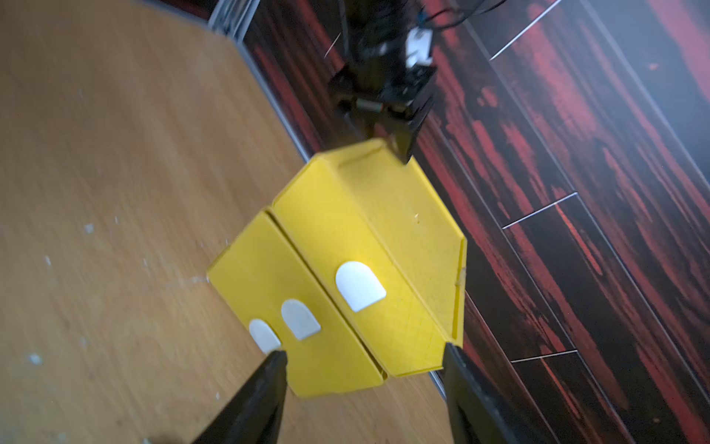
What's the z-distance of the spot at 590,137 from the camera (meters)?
roughly 0.347 meters
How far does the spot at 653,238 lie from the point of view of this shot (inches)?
roughly 13.4 inches
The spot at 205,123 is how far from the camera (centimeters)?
roughly 40.9 centimeters
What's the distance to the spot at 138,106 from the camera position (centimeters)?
roughly 33.9 centimeters
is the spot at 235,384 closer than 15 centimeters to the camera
nope
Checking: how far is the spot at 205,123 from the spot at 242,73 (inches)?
roughly 8.0 inches
